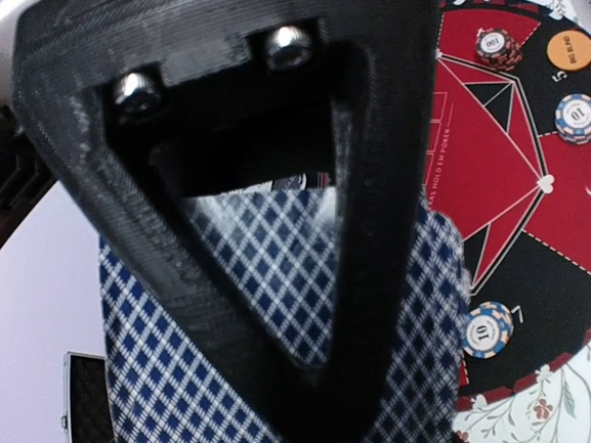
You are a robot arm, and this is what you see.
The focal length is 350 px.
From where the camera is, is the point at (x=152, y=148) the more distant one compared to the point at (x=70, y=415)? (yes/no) no
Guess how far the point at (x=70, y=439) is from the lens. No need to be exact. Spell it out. thirty-two centimetres
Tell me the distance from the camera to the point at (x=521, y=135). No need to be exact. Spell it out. twenty-seven centimetres
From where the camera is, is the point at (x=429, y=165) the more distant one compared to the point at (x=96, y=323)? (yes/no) no
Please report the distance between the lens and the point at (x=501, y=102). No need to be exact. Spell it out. twenty-nine centimetres
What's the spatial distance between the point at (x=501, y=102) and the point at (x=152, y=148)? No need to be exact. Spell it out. thirty-four centimetres
